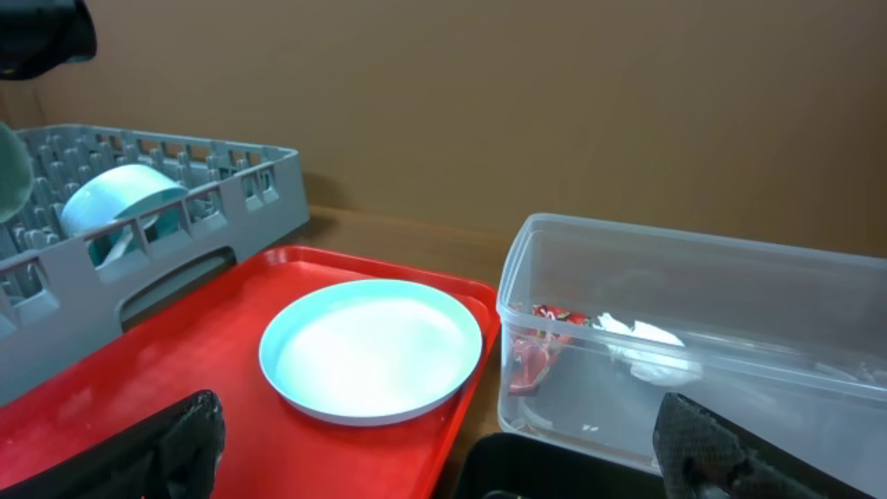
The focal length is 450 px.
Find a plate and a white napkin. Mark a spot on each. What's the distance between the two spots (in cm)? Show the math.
Plate: pixel (370, 347), depth ≈ 39.6 cm
White napkin: pixel (667, 372), depth ≈ 25.6 cm
Gap in the image plane ≈ 19.2 cm
Depth gap = 39.6 − 25.6 = 14.0 cm
Straight-line distance = √(gap in the image plane² + depth gap²) = √(19.2² + 14.0²) = 23.8 cm
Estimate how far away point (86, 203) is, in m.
0.41
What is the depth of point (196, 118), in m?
0.73
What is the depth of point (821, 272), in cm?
36.4
